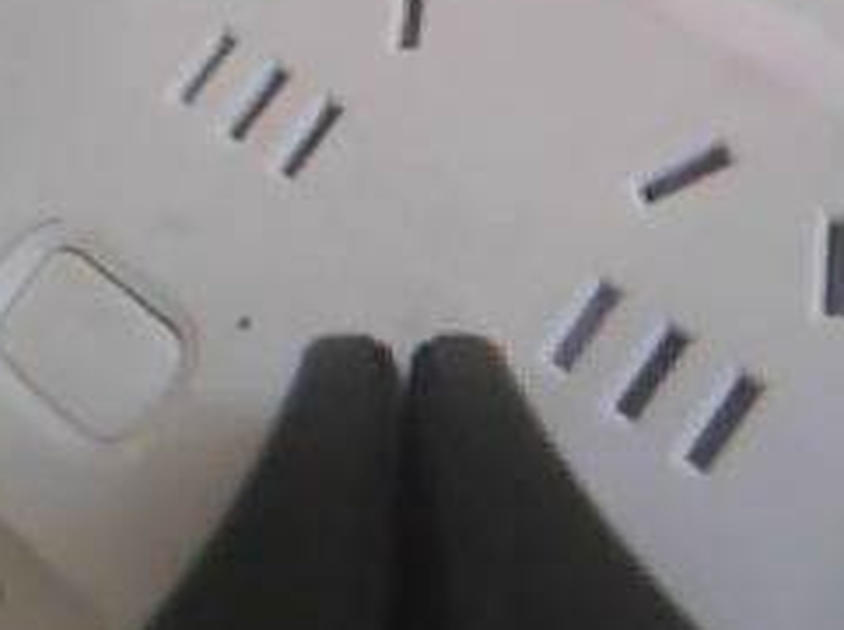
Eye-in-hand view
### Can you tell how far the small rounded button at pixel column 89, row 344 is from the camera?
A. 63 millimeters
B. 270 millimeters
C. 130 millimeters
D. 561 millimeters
C

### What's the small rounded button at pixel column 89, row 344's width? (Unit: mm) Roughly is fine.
10 millimeters

